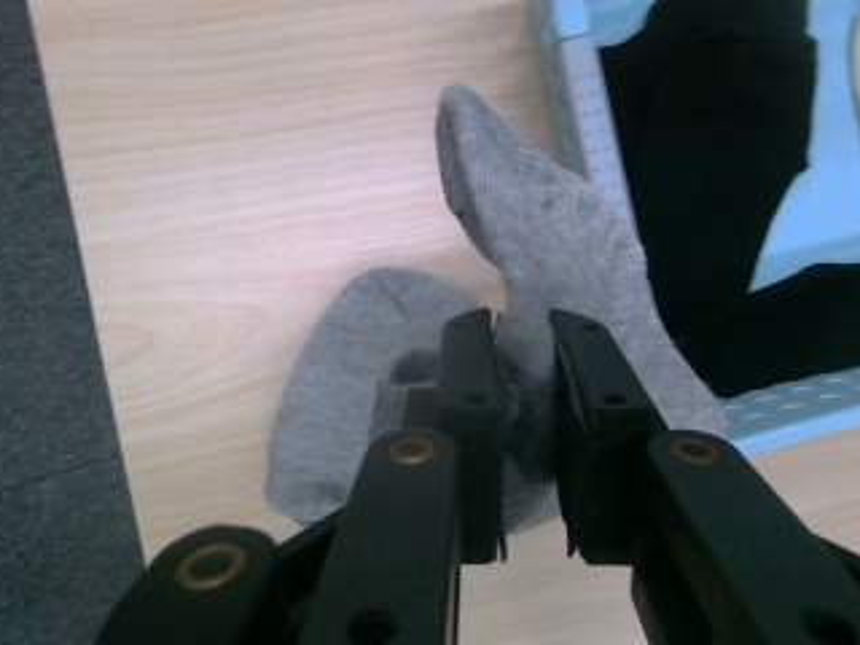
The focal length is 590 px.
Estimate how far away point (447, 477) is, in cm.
6.6
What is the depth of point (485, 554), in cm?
8.1
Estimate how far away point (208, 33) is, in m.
0.251
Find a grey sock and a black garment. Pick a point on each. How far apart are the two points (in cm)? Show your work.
Grey sock: at (366, 356), depth ≈ 25.3 cm
Black garment: at (713, 73), depth ≈ 25.3 cm
Difference in the image plane ≈ 19.5 cm
Depth difference = 25.3 − 25.3 = 0.0 cm
Distance = √(difference in the image plane² + depth difference²) = √(19.5² + 0.0²) = 19.5 cm
